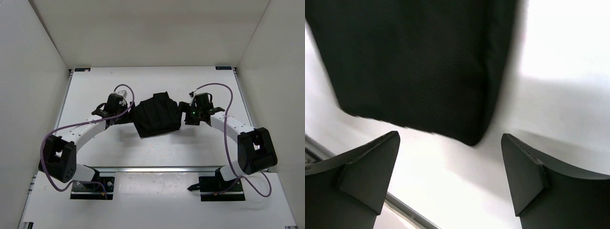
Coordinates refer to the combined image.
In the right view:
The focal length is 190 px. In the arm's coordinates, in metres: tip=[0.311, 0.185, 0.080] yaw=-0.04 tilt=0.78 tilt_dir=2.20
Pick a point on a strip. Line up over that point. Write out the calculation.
Strip: at (407, 212)
Spot straight below the gripper: (476, 122)
Gap right in the image: about -0.147 m
Gap up in the image: about -0.212 m
Image right, in the arm's axes = (cos(yaw), sin(yaw)) = (cos(-0.04), sin(-0.04)) = (0.999, -0.040)
Image up, in the arm's axes = (-sin(yaw), cos(yaw)) = (0.040, 0.999)
Move = gap right * image right + gap up * image up = -0.147 * (0.999, -0.040) + (-0.212) * (0.040, 0.999) = (-0.155, -0.206) m
Target = tip + move = (0.311, 0.185) + (-0.155, -0.206) = (0.156, -0.021) m
Distance to move = sqrt((-0.155)^2 + (-0.206)^2) = 0.258 m
Lined up already (within 0.02 m)? 0.258 >= 0.02, so no
